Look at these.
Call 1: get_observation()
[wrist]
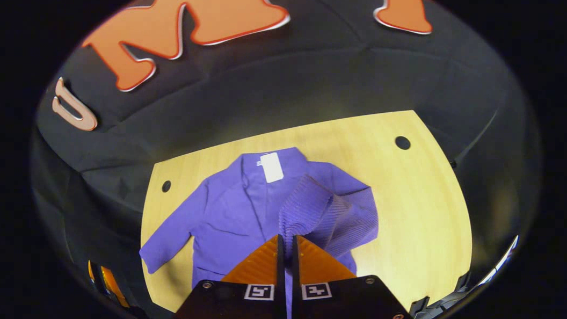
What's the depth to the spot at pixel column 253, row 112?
It's roughly 446 millimetres from the lens.

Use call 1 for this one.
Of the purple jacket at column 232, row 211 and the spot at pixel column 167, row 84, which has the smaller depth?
The spot at pixel column 167, row 84 is the nearer one.

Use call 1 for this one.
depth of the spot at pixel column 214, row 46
Somewhere near 212 millimetres.

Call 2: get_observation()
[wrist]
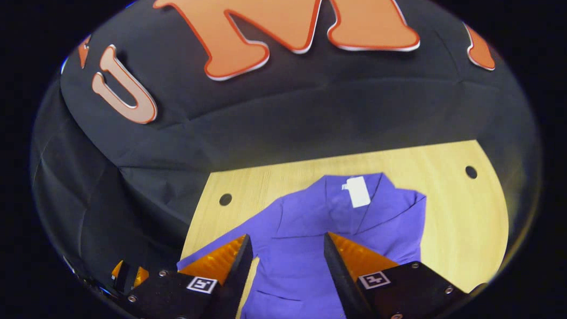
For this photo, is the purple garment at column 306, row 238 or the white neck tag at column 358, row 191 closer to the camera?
The purple garment is closer to the camera.

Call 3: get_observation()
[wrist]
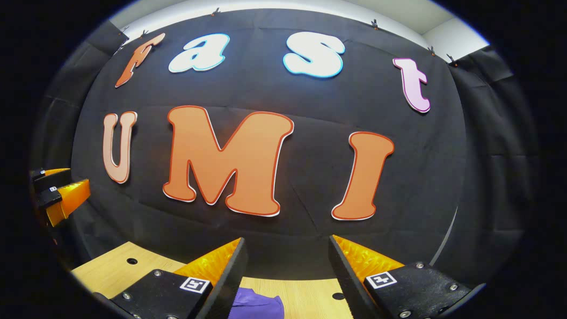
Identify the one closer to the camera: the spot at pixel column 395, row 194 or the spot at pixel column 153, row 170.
Looks like the spot at pixel column 153, row 170.

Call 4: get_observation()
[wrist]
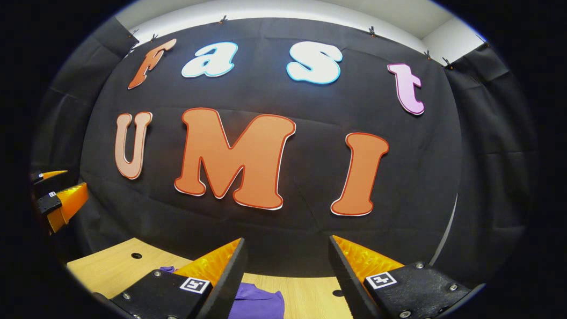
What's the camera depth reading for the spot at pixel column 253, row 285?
482 millimetres.

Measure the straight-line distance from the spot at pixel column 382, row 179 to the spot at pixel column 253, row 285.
The distance is about 644 millimetres.

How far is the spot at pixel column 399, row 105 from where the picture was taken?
Approximately 502 millimetres.

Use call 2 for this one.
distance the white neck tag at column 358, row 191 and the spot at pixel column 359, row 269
Around 392 millimetres, point to point.

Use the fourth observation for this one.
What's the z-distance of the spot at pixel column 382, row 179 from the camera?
509 millimetres or so.

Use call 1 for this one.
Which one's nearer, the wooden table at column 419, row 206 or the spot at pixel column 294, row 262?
The spot at pixel column 294, row 262 is nearer the lens.

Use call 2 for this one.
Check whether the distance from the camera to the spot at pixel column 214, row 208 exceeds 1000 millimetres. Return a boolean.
False

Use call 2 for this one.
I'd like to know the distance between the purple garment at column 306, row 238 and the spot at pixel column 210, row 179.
That's roughly 478 millimetres.

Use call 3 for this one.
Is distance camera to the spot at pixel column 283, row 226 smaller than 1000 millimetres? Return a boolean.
True

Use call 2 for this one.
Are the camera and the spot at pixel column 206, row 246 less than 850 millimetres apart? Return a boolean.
True

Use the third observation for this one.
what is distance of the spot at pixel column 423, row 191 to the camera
Looks like 483 millimetres.

